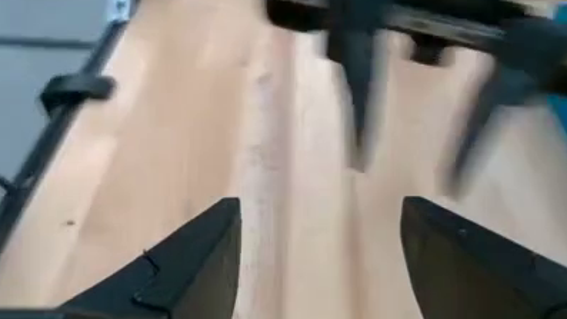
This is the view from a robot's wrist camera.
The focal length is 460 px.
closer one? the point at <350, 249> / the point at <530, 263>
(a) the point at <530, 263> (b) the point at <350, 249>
a
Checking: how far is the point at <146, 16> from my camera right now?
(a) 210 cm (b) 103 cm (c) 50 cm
c
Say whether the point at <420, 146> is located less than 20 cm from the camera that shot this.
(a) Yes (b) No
b
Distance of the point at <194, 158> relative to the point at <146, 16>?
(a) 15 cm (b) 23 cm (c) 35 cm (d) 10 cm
b
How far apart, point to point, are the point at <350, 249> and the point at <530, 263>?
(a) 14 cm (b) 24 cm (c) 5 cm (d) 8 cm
b
